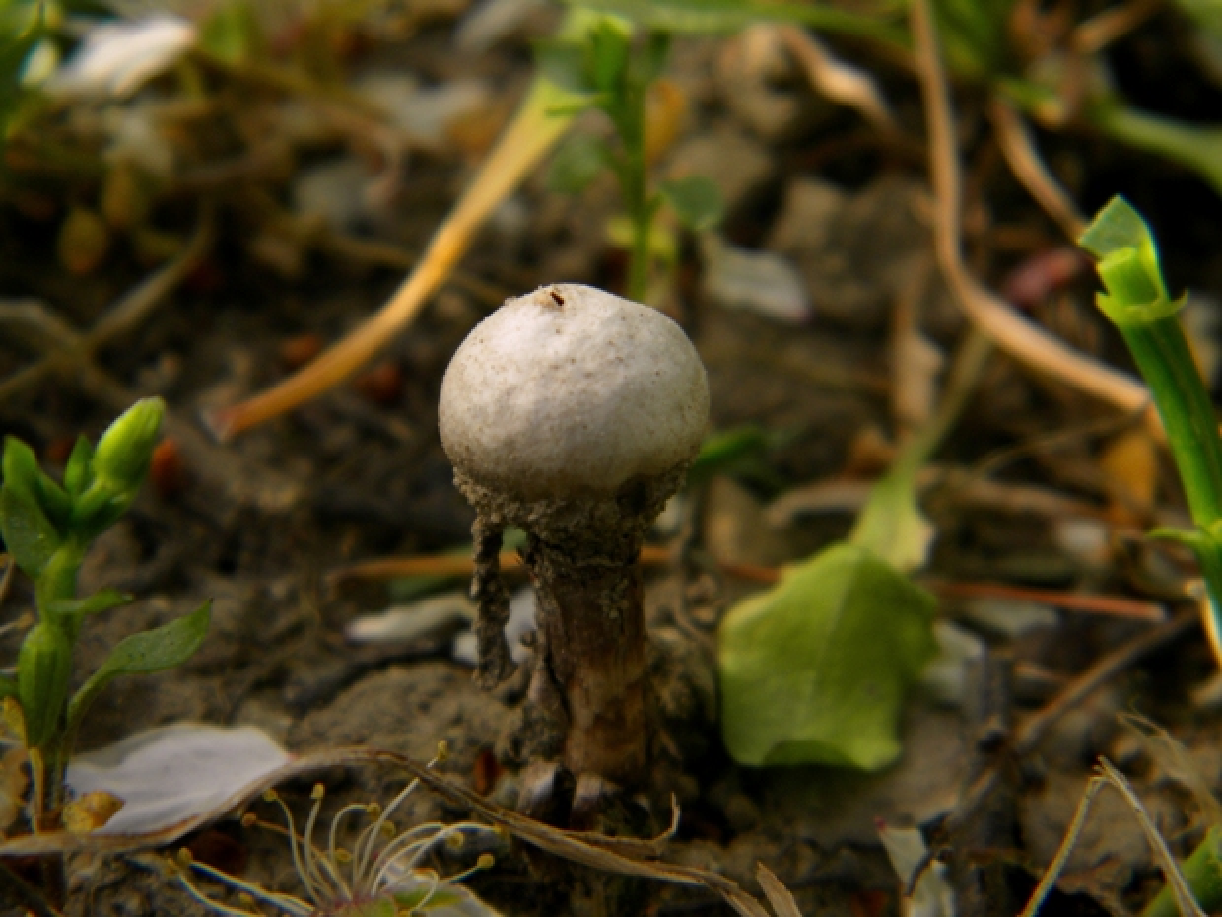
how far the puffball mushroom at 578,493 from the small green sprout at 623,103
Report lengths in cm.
Roughly 2.8 cm in a straight line.
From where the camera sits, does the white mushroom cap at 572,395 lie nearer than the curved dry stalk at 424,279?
yes
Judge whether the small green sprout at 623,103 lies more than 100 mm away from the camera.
no
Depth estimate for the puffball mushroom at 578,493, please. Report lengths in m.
Close to 0.062 m.
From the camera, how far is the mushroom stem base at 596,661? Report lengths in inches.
It's about 2.7 in away.
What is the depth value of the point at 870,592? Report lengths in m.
It's 0.082 m away.
